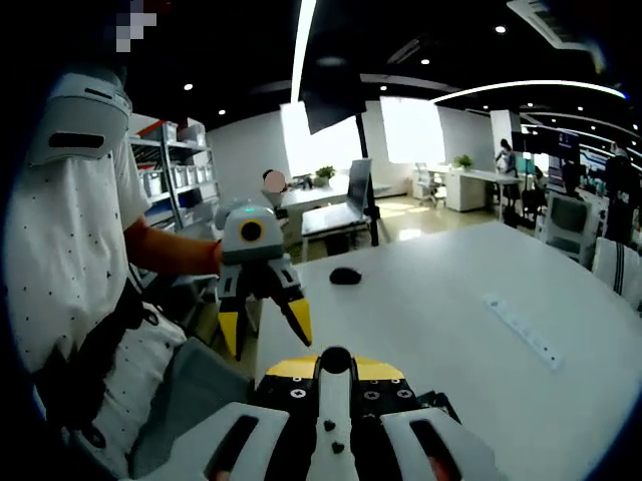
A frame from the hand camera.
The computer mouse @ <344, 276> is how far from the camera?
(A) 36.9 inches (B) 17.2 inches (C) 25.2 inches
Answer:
C
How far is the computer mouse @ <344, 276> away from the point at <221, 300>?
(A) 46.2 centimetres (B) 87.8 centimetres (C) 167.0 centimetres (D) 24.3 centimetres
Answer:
A
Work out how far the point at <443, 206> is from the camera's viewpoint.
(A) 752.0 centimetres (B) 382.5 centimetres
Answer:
B
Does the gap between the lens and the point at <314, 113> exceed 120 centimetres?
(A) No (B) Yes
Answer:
A
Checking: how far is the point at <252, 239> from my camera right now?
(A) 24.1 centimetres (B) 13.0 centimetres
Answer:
A
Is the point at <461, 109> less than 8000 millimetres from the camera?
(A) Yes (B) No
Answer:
A
